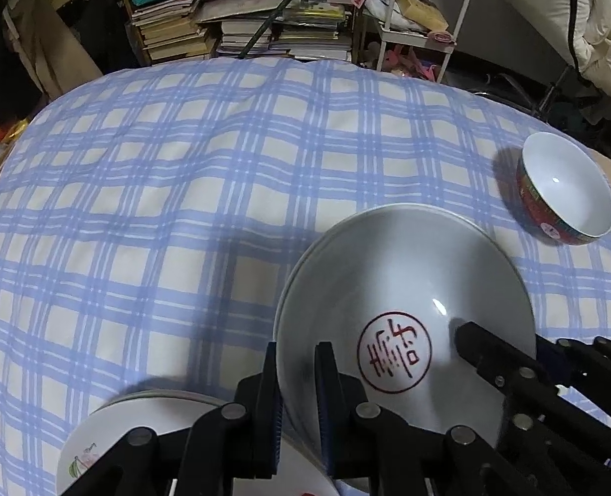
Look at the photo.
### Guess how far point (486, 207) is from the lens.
Estimated at 0.228 metres.

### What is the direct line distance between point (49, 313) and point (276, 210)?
That's roughly 0.199 metres.

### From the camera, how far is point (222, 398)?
About 0.165 metres from the camera.

